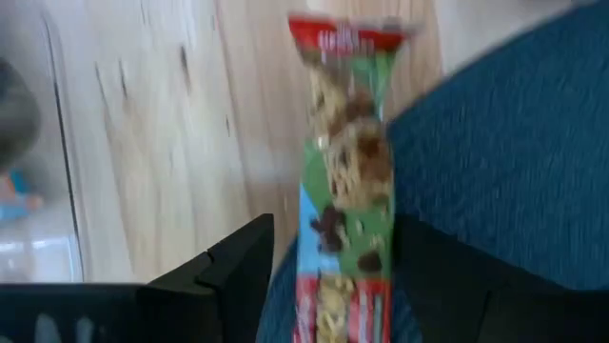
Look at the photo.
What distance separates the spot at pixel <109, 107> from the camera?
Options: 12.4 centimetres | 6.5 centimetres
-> 12.4 centimetres
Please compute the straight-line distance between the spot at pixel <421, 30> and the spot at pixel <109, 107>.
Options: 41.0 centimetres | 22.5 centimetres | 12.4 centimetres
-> 12.4 centimetres
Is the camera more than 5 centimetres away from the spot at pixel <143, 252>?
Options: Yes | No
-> Yes
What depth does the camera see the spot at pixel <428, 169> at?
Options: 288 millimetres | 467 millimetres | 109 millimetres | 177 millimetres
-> 109 millimetres
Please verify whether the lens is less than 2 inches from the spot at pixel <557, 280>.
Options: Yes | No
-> No
